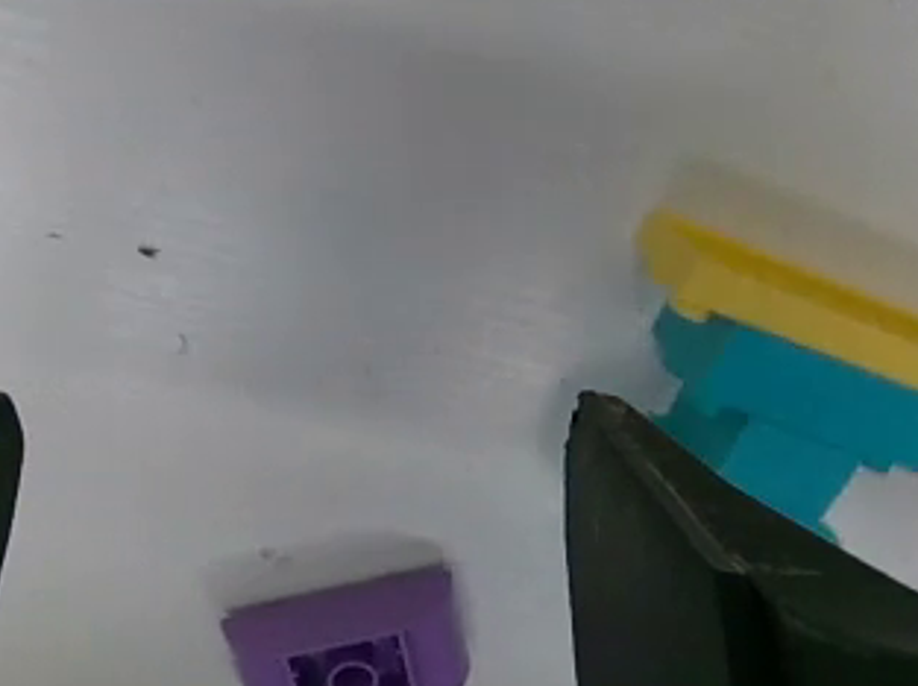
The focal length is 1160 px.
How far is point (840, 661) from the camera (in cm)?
6.8
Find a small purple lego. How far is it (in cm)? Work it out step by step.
Pixel: (350, 658)
Endpoints: (241, 681), (461, 634)
Size in pixels = √((461 - 241)² + (681 - 634)²) = 225 px
Actual size ≈ 5.9 cm
Distance from the camera = focal length × actual size / size in pixels = 1160 × 5.9 / 225 = 30.4 cm
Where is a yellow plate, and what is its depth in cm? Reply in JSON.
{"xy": [708, 271], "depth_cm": 24.9}
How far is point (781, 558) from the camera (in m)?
0.092
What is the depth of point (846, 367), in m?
0.256
